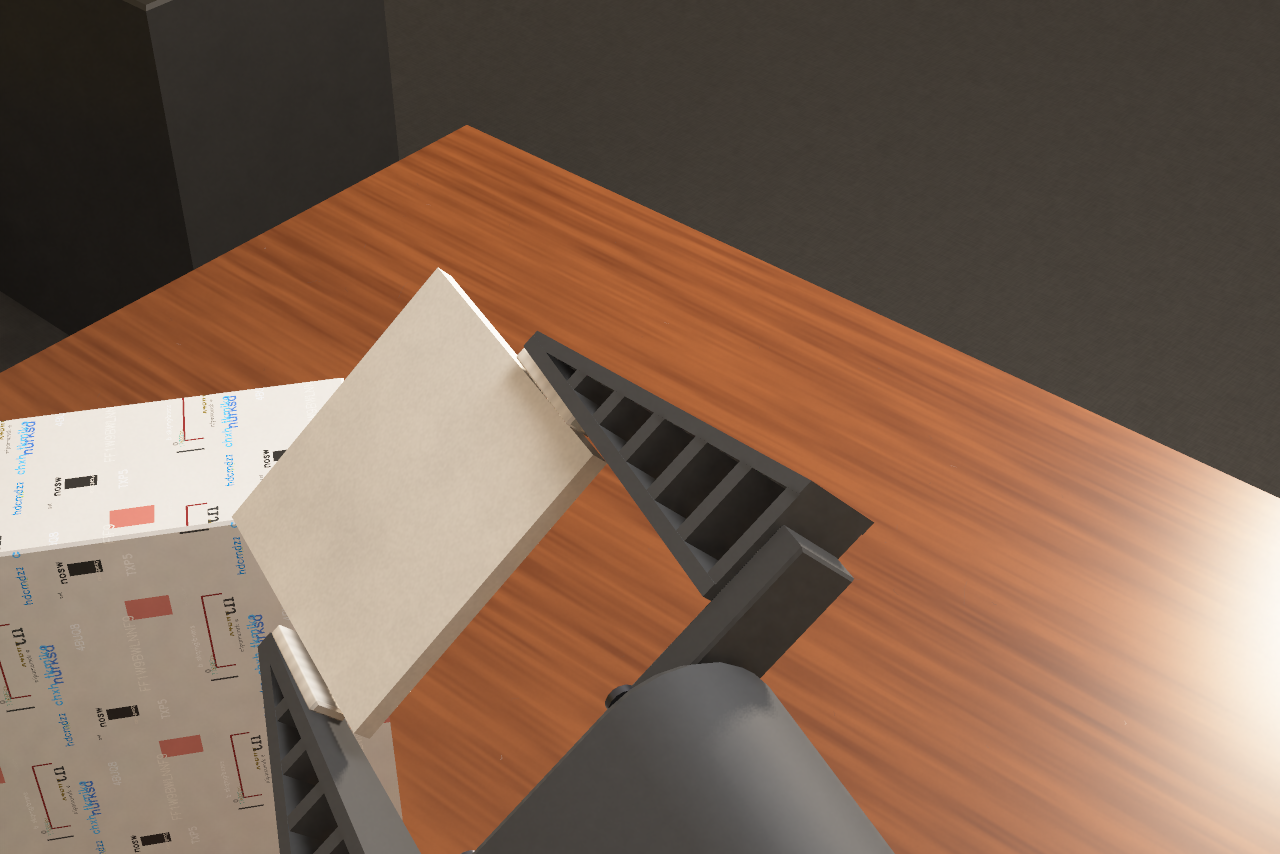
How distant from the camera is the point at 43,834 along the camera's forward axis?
500 mm

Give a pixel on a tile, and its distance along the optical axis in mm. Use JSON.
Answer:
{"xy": [412, 500], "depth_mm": 322}

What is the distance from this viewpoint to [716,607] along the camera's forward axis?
26.5 cm

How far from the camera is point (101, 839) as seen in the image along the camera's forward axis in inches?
19.91

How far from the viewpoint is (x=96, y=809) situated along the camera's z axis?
0.498 meters

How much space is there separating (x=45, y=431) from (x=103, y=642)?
57 mm

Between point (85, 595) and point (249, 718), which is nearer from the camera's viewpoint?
point (85, 595)

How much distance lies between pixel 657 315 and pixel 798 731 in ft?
2.043

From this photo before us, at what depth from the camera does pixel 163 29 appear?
1807 millimetres

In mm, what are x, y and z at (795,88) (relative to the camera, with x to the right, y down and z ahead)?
(232, -506, 2756)

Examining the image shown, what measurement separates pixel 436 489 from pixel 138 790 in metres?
0.222

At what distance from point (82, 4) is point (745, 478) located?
5.712ft

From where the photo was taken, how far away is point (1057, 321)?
2.289 metres

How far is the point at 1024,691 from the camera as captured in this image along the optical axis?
687 mm

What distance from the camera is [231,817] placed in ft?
1.677

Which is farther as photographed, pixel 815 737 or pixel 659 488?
pixel 815 737

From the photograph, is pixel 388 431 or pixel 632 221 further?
pixel 632 221

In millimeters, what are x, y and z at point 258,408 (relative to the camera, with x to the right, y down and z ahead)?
(-100, -5, 482)
